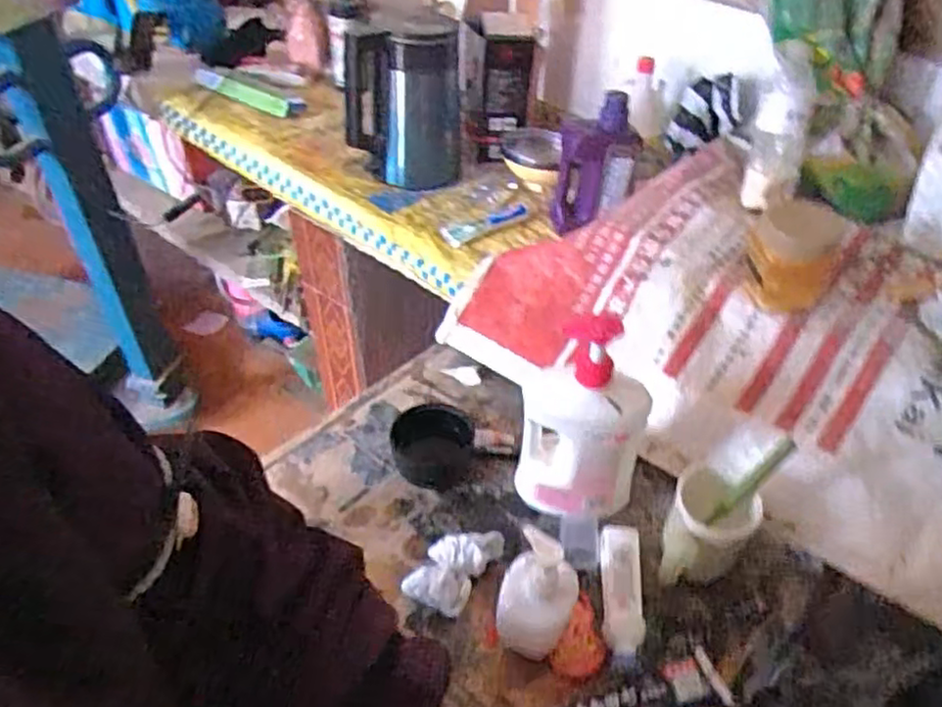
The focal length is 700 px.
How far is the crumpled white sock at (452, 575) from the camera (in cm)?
69.2
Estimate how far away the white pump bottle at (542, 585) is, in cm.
61.2
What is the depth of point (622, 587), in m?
0.668
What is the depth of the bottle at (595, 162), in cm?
103.4
